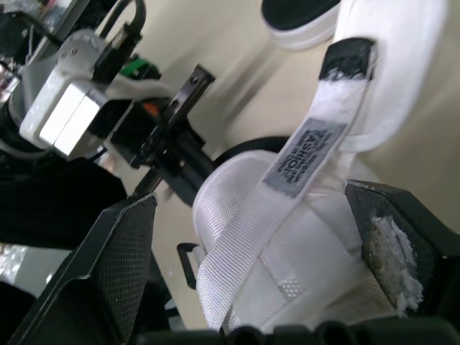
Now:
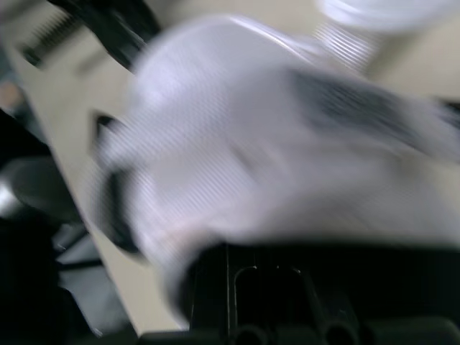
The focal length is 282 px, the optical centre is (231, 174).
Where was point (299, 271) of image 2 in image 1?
on the gripper
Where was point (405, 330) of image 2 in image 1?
on the gripper
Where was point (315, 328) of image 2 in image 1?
on the gripper
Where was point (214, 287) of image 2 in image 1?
on the gripper
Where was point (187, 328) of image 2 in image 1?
on the gripper
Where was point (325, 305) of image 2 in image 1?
on the gripper
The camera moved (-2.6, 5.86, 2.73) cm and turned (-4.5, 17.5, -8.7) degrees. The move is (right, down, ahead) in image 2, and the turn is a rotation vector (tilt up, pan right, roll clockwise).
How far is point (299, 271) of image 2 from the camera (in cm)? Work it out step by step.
In image 1: it moves with the camera, so can't triangulate
Depth: about 7.1 cm
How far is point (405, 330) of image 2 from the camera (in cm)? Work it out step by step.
In image 1: it moves with the camera, so can't triangulate
Depth: about 5.1 cm
